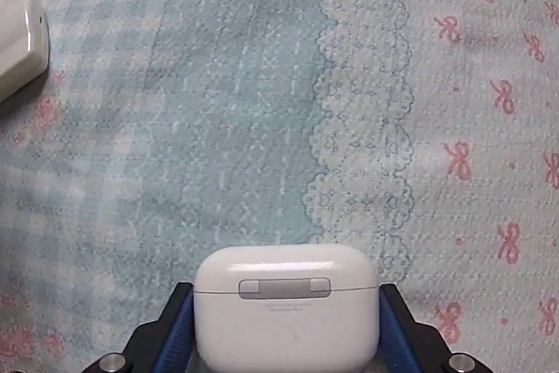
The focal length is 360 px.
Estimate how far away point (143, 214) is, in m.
0.123
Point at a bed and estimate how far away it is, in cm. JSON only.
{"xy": [260, 45], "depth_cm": 13.2}
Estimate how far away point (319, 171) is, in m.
0.125
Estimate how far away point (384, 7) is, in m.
0.135
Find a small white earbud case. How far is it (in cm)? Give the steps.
Position in the image: (286, 314)
Endpoints: (194, 315), (378, 311)
Span in the image = √((378 − 194)² + (315 − 311)²) = 184 px
Physical span ≈ 5.5 cm
Distance from the camera = focal length × physical span ÷ span in the image = 360 × 5.5 ÷ 184 = 10.8 cm
